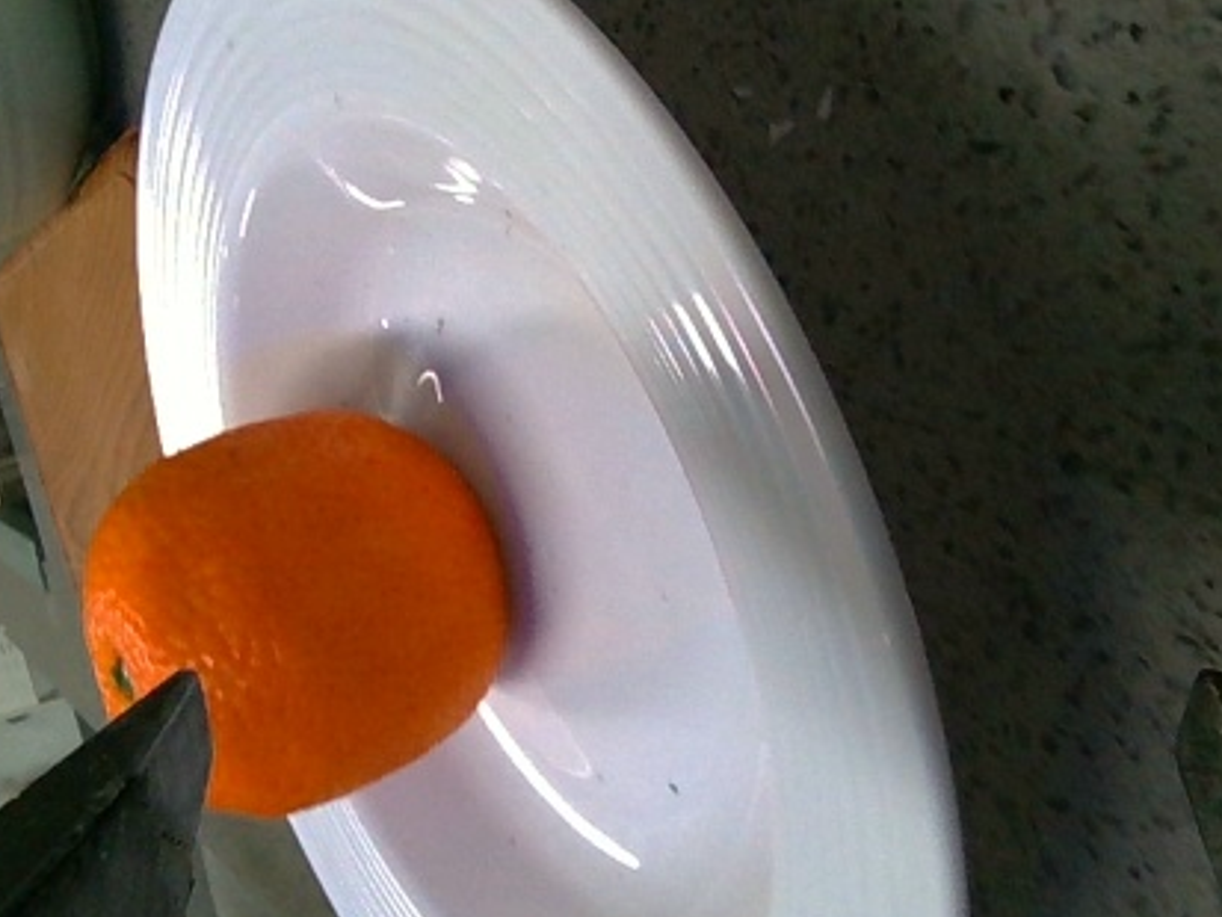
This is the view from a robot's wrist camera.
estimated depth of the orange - 7 inches
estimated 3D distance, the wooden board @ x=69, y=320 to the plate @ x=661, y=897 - 12 inches
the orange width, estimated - 3 inches
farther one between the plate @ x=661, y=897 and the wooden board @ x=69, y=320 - the wooden board
